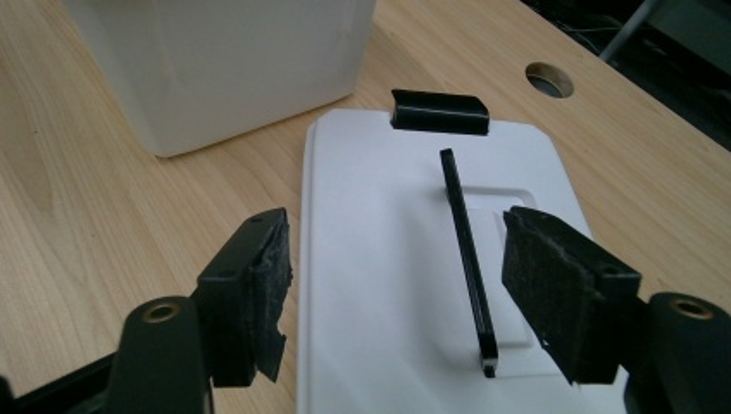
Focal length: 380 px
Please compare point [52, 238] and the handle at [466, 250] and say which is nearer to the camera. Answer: Of the handle at [466, 250] and point [52, 238], the one nearer the lens is the handle at [466, 250].
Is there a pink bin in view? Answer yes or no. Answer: no
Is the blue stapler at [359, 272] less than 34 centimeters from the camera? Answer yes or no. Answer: I don't see a blue stapler.
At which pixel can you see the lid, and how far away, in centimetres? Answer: [380, 285], 19 centimeters
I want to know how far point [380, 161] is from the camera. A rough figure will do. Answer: Point [380, 161] appears at a camera distance of 23 centimeters.
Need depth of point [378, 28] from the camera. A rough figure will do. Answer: The distance between the camera and point [378, 28] comes out to 35 centimeters.
